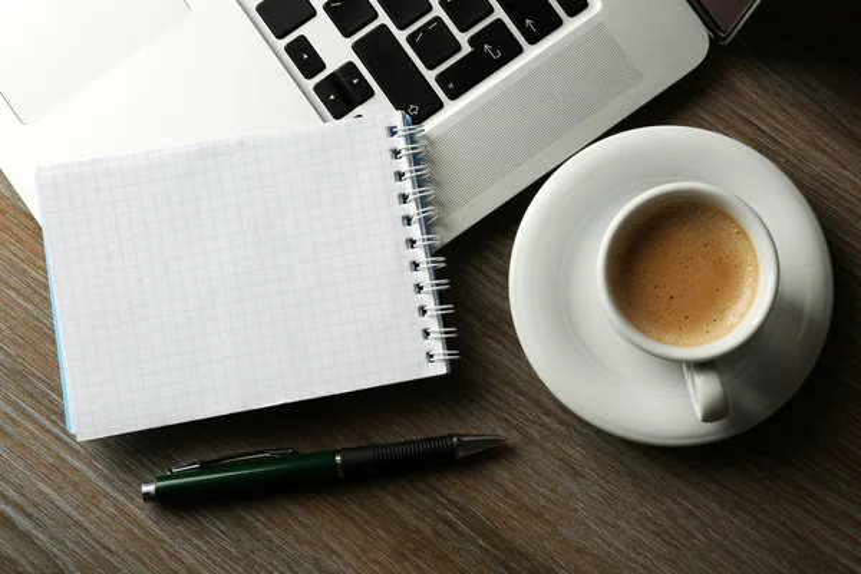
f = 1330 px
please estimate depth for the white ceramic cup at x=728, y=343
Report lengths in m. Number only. 0.464
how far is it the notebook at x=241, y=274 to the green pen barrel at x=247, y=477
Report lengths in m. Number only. 0.079
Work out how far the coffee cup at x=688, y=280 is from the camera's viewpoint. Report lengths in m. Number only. 0.490
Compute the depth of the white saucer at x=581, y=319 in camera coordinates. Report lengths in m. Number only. 0.506
